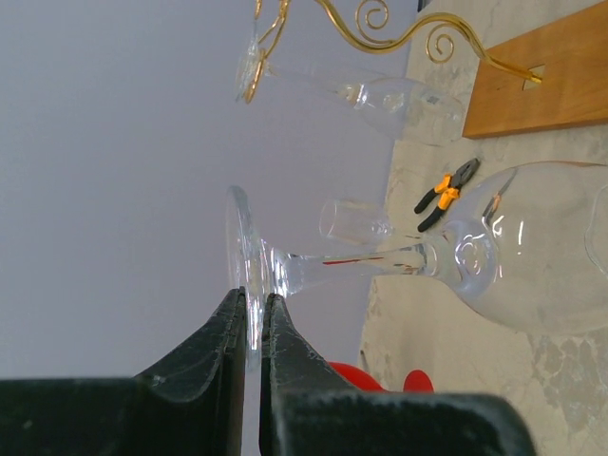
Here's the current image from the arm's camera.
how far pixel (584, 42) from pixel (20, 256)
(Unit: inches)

~30.8 in.

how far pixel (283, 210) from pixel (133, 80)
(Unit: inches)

~13.1 in.

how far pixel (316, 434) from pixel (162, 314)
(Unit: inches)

~28.0 in.

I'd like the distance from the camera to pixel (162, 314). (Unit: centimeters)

~68.4 cm.

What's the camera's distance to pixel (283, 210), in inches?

~29.4 in.

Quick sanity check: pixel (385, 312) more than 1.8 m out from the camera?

No.

